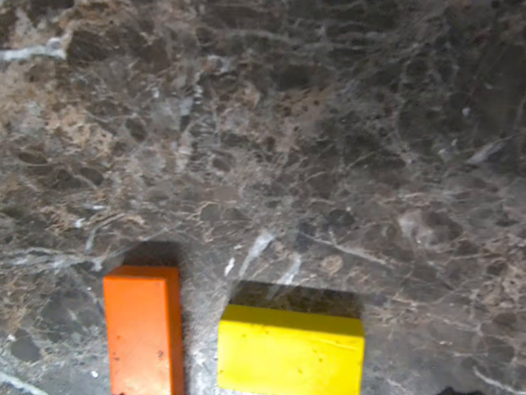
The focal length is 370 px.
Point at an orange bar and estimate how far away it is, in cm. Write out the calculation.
Position in the image: (146, 367)
Edges: (110, 371), (183, 368)
Size in pixels = sqrt((183 - 110)**2 + (371 - 368)**2) = 73 px
Actual size ~ 3.2 cm
Distance from the camera = focal length * actual size / size in pixels = 370 * 3.2 / 73 = 16.2 cm
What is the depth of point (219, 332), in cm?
15.7
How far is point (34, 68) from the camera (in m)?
0.163
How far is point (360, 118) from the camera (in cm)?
14.9
